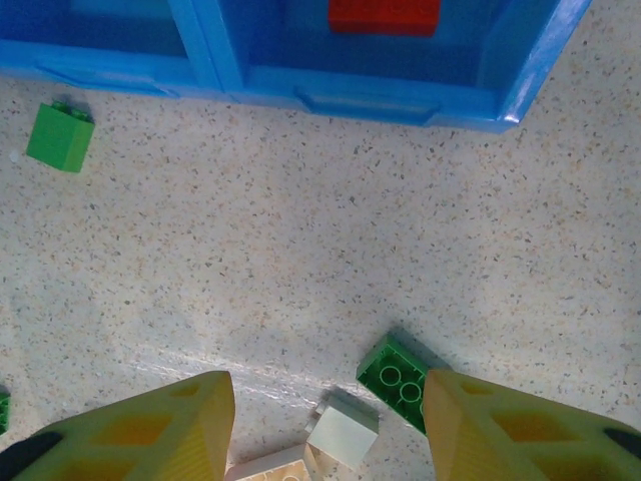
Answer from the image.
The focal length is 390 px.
Question: Which sits closer to the frame's right border: the white lego @ <344, 433> or the green lego @ <63, 129>?
Answer: the white lego

Question: Suppose someone exchanges the positions of the red lego @ <391, 17> and the green lego @ <63, 129>; where would the red lego @ <391, 17> sit relative to the green lego @ <63, 129> in the photo, right or left?
Answer: left

Question: Reading the image from its top edge downward, does the green lego @ <63, 129> come before the white lego @ <344, 433>?
Answer: yes

